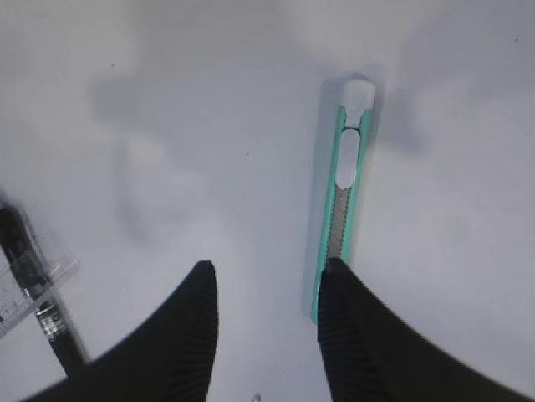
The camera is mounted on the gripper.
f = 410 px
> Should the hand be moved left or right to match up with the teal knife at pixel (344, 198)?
The teal knife at pixel (344, 198)? right.
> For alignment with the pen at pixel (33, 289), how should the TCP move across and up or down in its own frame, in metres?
You'd go 0.136 m to the left and 0.084 m down.
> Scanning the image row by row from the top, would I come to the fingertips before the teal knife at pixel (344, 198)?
No.
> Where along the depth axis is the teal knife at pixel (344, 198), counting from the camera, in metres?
0.197 m, roughly.
